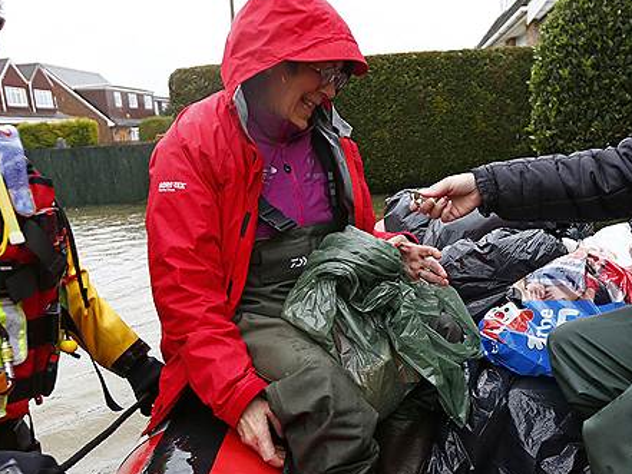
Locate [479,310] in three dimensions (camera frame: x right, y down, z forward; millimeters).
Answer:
(761, 341, 2791)

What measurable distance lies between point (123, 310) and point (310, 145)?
16.1ft

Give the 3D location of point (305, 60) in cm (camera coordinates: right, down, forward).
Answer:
(-2, -57, 213)

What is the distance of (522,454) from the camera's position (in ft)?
7.07

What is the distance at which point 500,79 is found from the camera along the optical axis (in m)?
12.2

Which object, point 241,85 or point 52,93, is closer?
point 241,85

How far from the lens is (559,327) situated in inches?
85.5

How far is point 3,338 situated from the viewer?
166 centimetres

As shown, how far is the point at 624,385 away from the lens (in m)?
1.91

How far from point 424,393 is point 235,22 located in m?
1.46

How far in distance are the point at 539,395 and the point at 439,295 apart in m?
0.54

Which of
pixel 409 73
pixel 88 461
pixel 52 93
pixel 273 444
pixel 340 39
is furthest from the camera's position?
pixel 52 93

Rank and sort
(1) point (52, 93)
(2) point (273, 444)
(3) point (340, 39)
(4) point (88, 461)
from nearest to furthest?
(2) point (273, 444) → (3) point (340, 39) → (4) point (88, 461) → (1) point (52, 93)

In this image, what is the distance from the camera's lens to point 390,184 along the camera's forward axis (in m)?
13.2

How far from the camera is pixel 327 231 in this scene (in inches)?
94.8

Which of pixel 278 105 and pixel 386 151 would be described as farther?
pixel 386 151

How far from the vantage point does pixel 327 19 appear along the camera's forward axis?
7.08 feet

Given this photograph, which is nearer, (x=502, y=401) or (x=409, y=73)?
(x=502, y=401)

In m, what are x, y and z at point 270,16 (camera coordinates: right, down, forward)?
(-0.14, -0.71, 2.15)

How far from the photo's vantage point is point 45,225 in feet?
5.97

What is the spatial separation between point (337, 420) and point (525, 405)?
0.89 metres

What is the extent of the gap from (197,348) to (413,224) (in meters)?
2.31

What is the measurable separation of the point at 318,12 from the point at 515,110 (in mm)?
10884
